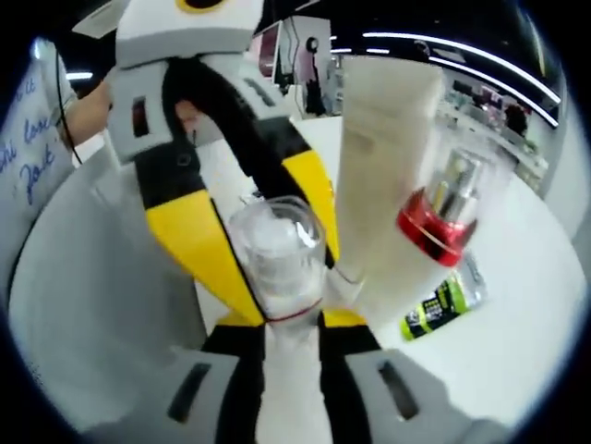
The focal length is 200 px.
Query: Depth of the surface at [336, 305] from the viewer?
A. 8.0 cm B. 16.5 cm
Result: B
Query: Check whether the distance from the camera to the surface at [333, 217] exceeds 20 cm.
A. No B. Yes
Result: A
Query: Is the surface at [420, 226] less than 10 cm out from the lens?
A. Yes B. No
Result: A
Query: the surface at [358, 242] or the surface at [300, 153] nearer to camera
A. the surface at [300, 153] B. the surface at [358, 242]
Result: A
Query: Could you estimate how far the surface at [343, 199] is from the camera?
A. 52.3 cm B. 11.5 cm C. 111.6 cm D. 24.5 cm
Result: B
